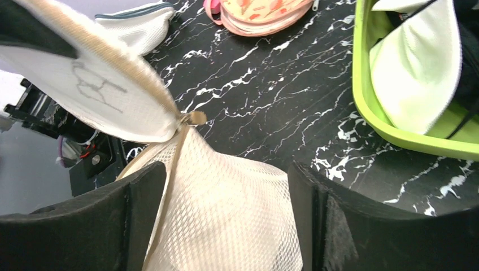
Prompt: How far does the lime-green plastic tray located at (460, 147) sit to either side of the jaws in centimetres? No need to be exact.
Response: right by 19

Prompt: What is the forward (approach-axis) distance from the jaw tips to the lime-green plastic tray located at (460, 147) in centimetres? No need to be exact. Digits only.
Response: 4

